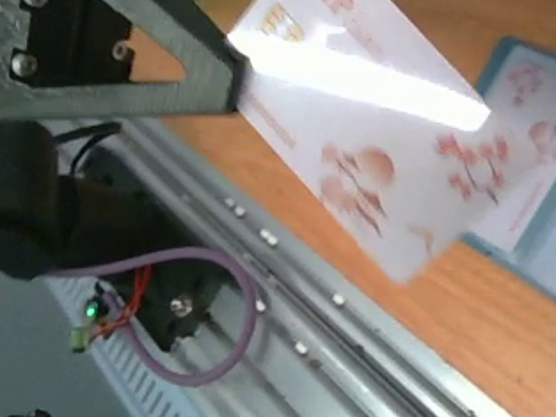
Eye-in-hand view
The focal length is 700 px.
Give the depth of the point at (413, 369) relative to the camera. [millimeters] 353 millimeters
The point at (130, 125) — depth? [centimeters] 58.0 centimeters
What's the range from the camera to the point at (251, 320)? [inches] 16.5 inches
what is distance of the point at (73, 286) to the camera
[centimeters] 57.0 centimeters
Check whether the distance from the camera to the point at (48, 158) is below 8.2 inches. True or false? False
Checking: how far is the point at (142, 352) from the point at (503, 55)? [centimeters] 30.0 centimeters
